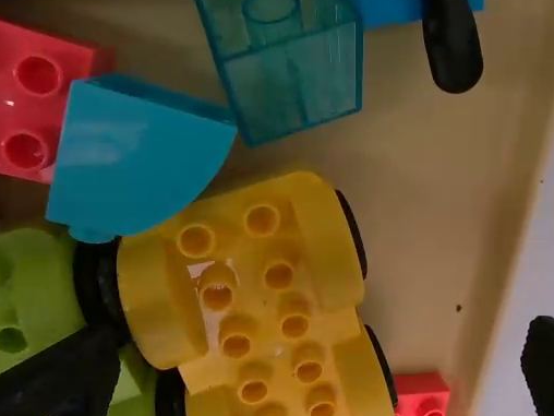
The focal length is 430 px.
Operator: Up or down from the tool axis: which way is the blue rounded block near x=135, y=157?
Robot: Up.
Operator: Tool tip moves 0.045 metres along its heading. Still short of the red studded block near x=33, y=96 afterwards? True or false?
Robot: False.
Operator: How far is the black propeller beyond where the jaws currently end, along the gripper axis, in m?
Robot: 0.033 metres.
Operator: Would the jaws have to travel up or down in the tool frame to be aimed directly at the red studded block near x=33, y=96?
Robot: Up.
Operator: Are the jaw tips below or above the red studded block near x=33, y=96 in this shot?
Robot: Below.
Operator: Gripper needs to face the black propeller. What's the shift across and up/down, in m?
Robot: Right 0.030 metres, then up 0.062 metres.
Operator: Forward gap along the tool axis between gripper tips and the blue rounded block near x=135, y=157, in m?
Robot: 0.015 metres.
